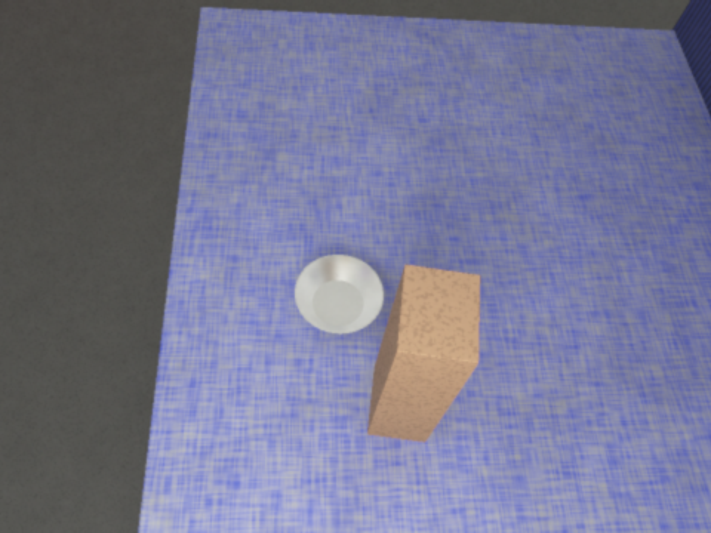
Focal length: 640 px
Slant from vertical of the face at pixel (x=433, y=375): 0°
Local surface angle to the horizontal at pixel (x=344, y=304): 0°
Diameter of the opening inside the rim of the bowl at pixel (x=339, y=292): 0.10 m
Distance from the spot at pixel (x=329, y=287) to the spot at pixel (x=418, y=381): 0.25 m
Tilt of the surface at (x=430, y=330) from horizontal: 0°
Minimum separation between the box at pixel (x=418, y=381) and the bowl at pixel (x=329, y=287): 0.04 m
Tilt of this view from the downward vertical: 31°
